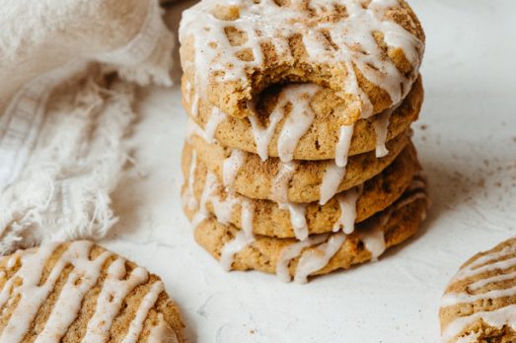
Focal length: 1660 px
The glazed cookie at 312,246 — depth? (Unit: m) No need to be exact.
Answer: The camera is 0.48m from the glazed cookie at 312,246.
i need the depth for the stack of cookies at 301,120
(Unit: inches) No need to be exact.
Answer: Somewhere near 18in.
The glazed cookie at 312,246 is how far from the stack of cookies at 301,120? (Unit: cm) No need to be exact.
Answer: About 5cm.
